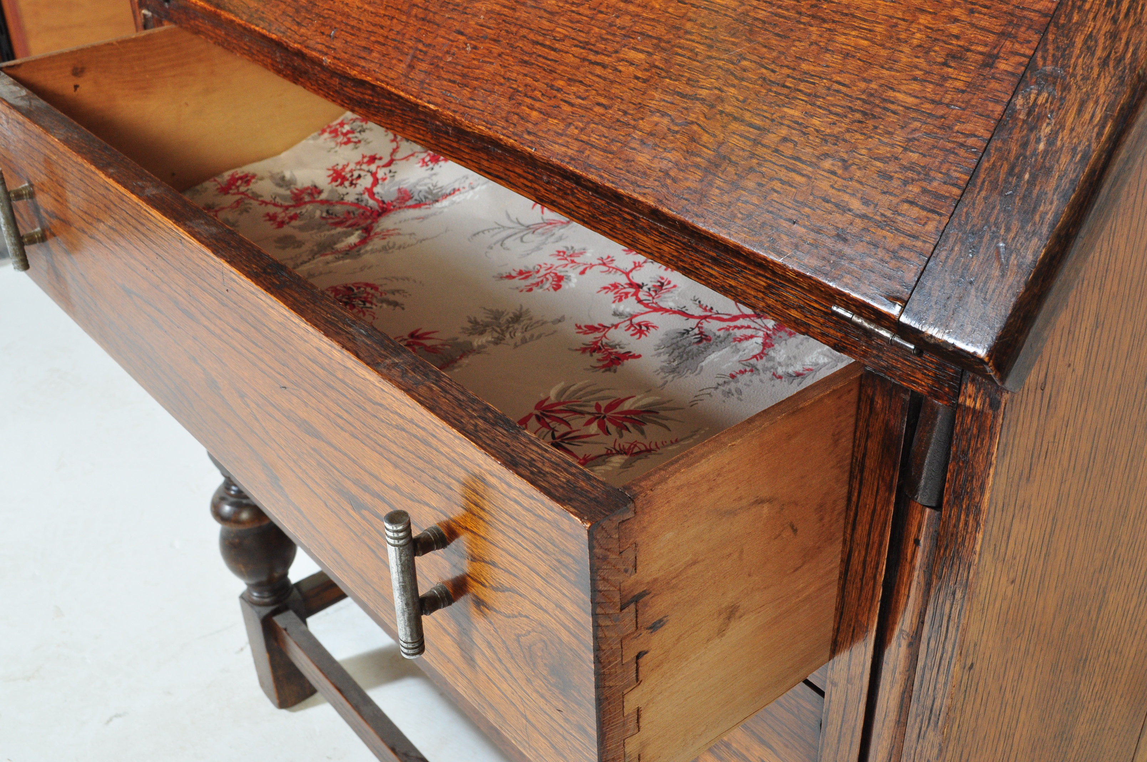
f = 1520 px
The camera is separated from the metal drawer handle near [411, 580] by 0.87 m.
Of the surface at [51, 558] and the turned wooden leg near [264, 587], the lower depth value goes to the turned wooden leg near [264, 587].
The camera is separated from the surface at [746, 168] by 0.88 m.
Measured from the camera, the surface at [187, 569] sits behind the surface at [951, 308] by 1.15 m.
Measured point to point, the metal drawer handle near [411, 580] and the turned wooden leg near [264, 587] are 0.81 m apart.
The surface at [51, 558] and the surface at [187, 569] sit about 0.18 m from each other.
